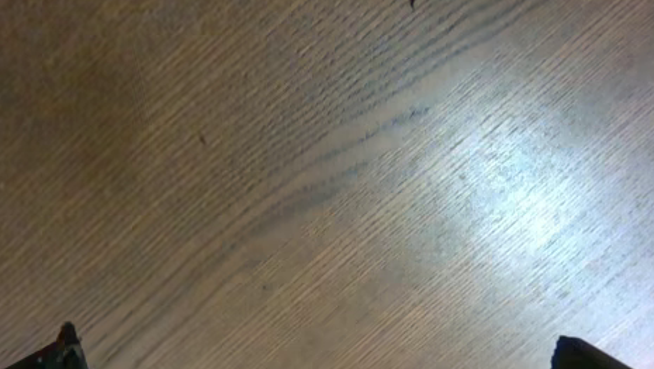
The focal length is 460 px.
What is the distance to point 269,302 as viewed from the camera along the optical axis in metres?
0.198

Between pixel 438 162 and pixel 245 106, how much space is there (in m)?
0.087

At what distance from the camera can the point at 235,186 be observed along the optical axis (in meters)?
0.179

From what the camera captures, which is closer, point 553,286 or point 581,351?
point 581,351

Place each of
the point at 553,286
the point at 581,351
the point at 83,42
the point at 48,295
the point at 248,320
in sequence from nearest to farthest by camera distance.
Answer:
the point at 581,351 → the point at 83,42 → the point at 48,295 → the point at 248,320 → the point at 553,286

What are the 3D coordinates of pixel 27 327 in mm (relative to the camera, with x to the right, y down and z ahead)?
(-118, 56, 172)

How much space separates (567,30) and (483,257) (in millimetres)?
107

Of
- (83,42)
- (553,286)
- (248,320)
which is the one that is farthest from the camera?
(553,286)

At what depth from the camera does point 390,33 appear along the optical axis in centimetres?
17.9

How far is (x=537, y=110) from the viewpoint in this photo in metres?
0.208

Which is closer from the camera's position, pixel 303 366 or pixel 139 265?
pixel 139 265

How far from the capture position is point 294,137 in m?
0.180

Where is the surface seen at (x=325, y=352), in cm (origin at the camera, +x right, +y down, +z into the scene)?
(-0.1, 8.0, 21.4)

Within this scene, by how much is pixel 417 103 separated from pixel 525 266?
107 millimetres

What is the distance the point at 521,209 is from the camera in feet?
0.726

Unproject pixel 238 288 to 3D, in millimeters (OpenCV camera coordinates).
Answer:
(-38, 44, 192)

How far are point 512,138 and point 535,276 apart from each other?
0.077m

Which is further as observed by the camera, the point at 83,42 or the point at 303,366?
the point at 303,366

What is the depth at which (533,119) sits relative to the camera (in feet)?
0.684

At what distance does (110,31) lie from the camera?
0.152 m

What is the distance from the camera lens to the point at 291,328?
20.6 cm

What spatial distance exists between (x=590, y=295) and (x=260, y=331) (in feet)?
0.592

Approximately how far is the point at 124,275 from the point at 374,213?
4.19 inches
